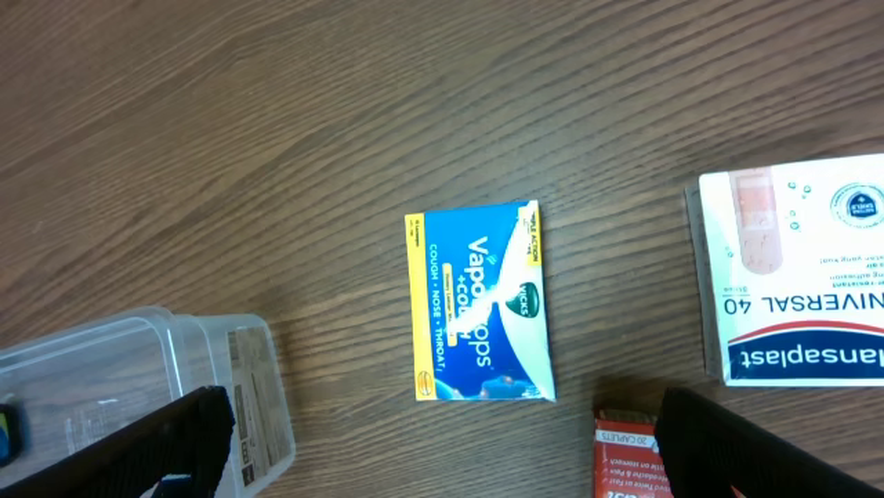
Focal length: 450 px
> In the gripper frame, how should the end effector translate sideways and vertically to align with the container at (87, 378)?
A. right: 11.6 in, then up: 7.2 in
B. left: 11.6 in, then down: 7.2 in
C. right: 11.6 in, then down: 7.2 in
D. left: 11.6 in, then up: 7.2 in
B. left: 11.6 in, then down: 7.2 in
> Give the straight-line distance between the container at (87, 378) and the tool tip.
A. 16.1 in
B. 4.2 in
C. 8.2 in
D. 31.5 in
A. 16.1 in
